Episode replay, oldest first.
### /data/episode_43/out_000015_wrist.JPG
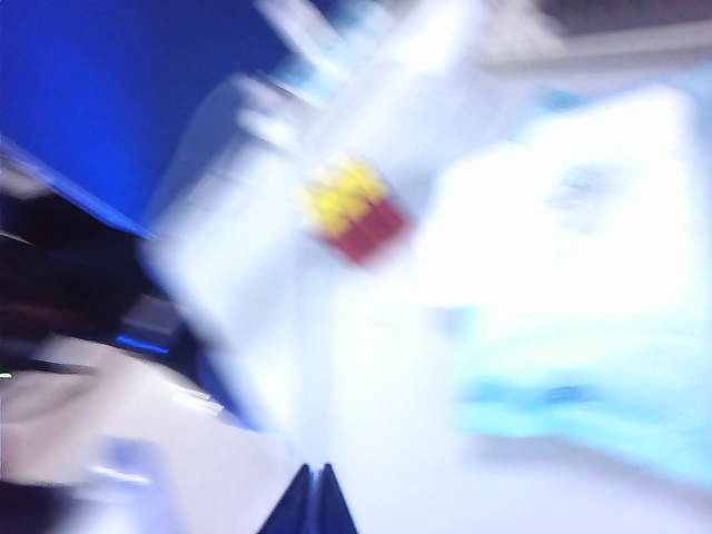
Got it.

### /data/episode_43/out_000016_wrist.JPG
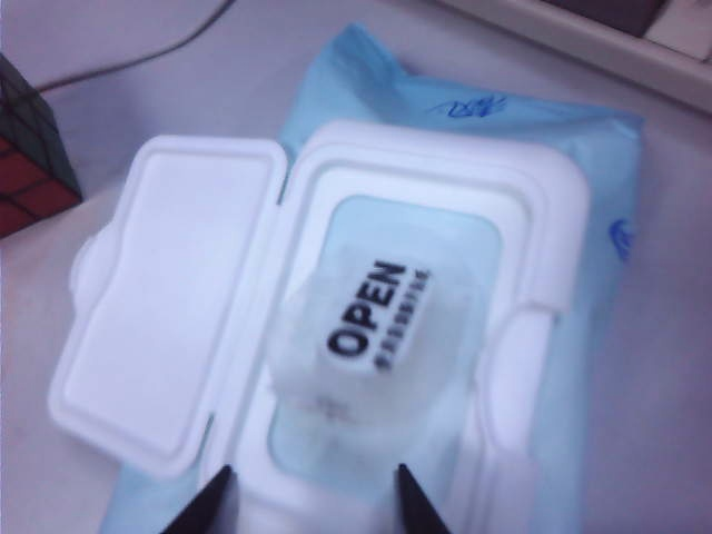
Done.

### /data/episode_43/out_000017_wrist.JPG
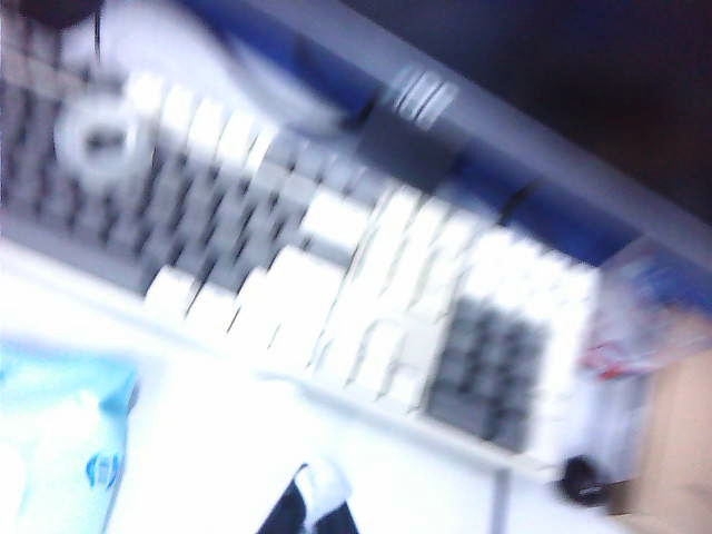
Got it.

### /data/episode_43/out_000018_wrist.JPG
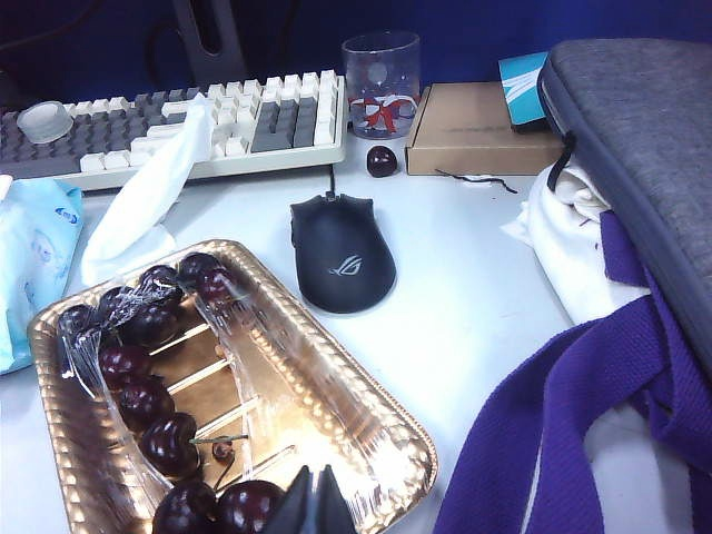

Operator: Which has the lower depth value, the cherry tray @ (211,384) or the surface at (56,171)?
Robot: The cherry tray @ (211,384).
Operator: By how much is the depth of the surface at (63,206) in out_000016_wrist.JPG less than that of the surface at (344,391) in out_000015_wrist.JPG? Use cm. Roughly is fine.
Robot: 13cm.
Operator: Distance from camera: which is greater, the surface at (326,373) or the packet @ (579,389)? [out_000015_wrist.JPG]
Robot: The surface at (326,373).
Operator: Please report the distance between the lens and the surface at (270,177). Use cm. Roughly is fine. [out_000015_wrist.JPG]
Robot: 55cm.
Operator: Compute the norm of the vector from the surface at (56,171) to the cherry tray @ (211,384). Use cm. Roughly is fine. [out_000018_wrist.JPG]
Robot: 32cm.
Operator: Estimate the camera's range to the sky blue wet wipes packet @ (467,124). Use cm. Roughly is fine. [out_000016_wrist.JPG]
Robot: 17cm.
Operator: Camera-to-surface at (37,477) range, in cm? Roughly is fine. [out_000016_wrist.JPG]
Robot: 18cm.
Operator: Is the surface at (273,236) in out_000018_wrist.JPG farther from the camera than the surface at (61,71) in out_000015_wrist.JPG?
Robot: No.
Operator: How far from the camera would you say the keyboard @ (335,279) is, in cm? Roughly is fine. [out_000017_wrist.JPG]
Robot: 29cm.
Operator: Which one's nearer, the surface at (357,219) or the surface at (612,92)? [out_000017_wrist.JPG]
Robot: The surface at (612,92).
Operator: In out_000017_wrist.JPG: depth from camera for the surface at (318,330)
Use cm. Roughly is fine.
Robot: 28cm.
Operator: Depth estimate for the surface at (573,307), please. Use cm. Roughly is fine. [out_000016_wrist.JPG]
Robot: 12cm.
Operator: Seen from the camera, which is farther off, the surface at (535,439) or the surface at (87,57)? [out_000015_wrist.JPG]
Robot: The surface at (87,57).
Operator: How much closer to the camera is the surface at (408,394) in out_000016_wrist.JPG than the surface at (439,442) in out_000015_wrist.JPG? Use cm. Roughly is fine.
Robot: 16cm.
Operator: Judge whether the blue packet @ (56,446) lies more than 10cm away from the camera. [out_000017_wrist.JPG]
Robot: Yes.
